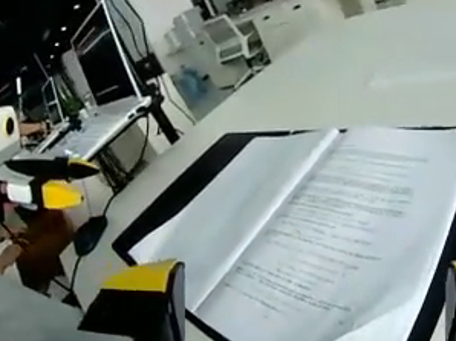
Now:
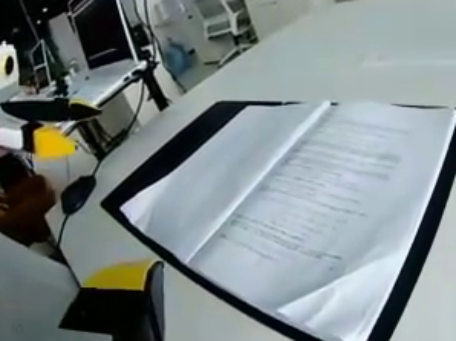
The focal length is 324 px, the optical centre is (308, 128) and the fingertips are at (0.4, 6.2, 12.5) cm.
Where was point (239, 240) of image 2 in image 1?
[244, 290]
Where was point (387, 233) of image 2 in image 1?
[401, 278]
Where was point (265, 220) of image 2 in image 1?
[271, 268]
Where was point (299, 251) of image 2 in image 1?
[306, 302]
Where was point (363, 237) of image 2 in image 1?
[375, 285]
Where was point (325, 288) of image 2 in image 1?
out of view
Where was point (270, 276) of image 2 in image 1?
[276, 330]
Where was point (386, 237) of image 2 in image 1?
[400, 283]
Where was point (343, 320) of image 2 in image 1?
out of view
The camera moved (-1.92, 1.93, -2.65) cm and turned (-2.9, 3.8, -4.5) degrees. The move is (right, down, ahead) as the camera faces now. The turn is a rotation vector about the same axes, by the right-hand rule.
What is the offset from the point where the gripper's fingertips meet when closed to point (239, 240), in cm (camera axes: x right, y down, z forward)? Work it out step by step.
Same point in image 1: (244, 290)
Lens distortion: too large to triangulate
Estimated depth ~ 29.0 cm
Right of the camera ~ -6.6 cm
Down from the camera ~ 10.6 cm
From the fingertips = (right, down, depth) - fingertips = (-6.6, 10.6, 29.0) - (0.4, 6.2, 12.5) = (-7.0, 4.4, 16.5) cm
Would closing now pinch that exact spot? no
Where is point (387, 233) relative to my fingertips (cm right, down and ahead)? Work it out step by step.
Same point in image 1: (401, 278)
Lens distortion: too large to triangulate
Estimated depth ~ 24.9 cm
Right of the camera ~ 6.4 cm
Down from the camera ~ 8.5 cm
From the fingertips = (right, down, depth) - fingertips = (6.4, 8.5, 24.9) - (0.4, 6.2, 12.5) = (6.0, 2.3, 12.4) cm
Would closing now pinch that exact spot? no
